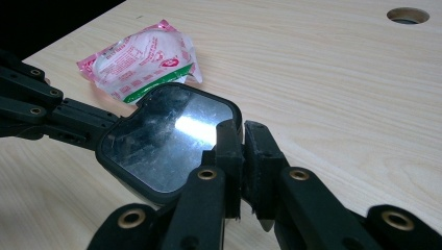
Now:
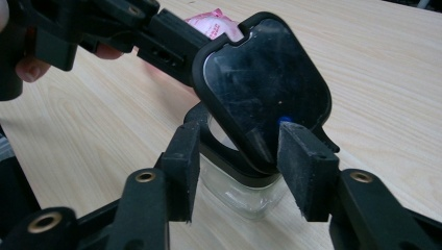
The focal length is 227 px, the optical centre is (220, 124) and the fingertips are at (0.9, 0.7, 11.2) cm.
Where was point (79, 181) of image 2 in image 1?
[21, 233]
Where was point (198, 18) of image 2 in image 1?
[138, 33]
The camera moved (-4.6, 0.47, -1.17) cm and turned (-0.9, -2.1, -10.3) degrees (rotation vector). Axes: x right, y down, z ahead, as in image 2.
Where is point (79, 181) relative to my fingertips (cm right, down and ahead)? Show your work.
Match in image 1: (21, 233)
Lens distortion: small
Corrected for the turn = (21, 233) rotated by (0.9, 2.1, 10.3) degrees = (21, 190)
Parallax in x = 21 - 79 = -58 px
Pixels from centre = 21 - 220 = -199 px
Depth = (focal length · move right - pixels from centre · move ahead) / parallax = (227 · (-4.6) - (-199) · (-1.17)) / (-58) = (-1044.2 - 232.83) / (-58) = -1277.03 / (-58) = 22.0 cm
Right of the camera = (x - centre x) · depth / focal length = (79 - 220) · 22.0 / 227 = -13.7 cm
Down from the camera = (y - centre y) · depth / focal length = (181 - 124) · 22.0 / 227 = 5.5 cm
Offset = (right, down, depth) - fingertips = (-13.7, 5.5, 22.0) - (0.9, 0.7, 11.2) = (-14.6, 4.8, 10.8) cm
Is that point where the fingertips would close? no
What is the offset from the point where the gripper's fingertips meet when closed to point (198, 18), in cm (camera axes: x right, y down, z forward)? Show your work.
Match in image 1: (138, 33)
Lens distortion: small
Corrected for the turn = (138, 33) rotated by (0.9, 2.1, 10.3) degrees = (164, 17)
Parallax in x = 164 - 198 = -34 px
Pixels from centre = 164 - 220 = -56 px
Depth = (focal length · move right - pixels from centre · move ahead) / parallax = (227 · (-4.6) - (-56) · (-1.17)) / (-34) = (-1044.2 - 65.52) / (-34) = -1109.72 / (-34) = 32.6 cm
Right of the camera ≈ -3.2 cm
Down from the camera ≈ -15.4 cm
Offset = (right, down, depth) - fingertips = (-3.2, -15.4, 32.6) - (0.9, 0.7, 11.2) = (-4.1, -16.1, 21.4) cm
Is that point where the fingertips would close? no
